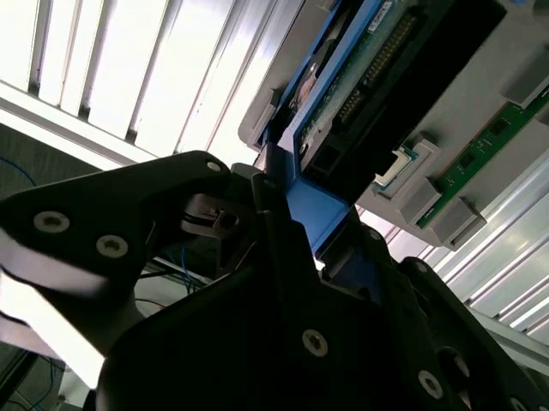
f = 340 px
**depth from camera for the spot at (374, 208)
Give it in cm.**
28.4 cm

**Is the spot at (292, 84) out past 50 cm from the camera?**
No

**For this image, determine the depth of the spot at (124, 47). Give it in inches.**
9.5 in

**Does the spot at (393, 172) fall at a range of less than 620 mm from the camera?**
Yes

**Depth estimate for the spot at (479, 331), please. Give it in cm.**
9.8 cm

